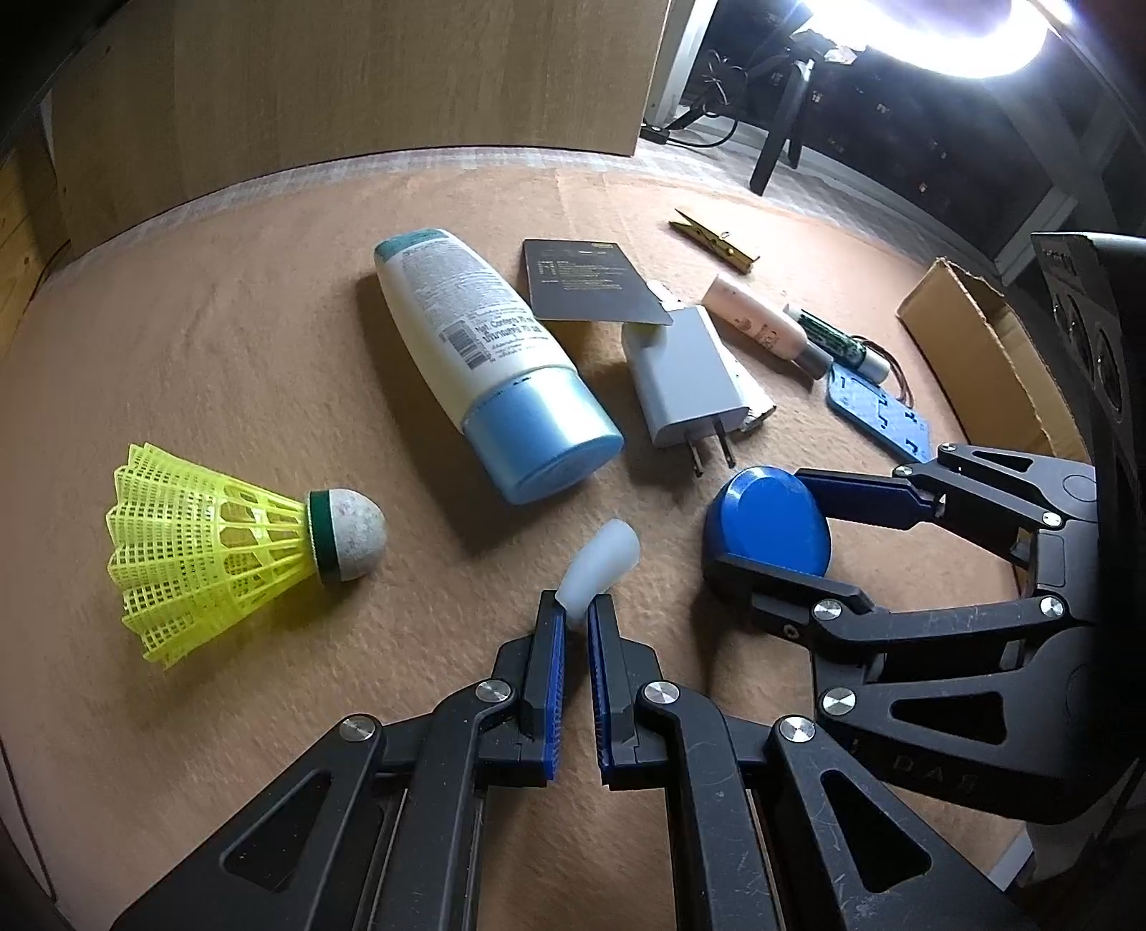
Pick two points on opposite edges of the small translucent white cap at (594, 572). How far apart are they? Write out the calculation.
Actual span ≈ 1.3 cm
Edges: (575, 556), (611, 587)
Span in pixels = sqrt((611 - 575)^2 + (587 - 556)^2) = 48 px
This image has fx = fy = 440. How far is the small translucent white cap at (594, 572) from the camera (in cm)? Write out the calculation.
Distance from the camera = focal length * actual span / span in pixels = 440 * 1.3 / 48 = 11.9 cm
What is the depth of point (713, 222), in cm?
24.5
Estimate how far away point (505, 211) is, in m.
0.21
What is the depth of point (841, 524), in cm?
16.3
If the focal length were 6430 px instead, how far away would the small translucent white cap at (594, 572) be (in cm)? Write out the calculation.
Distance from the camera = focal length * actual span / span in pixels = 6430 * 1.3 / 48 = 174.1 cm
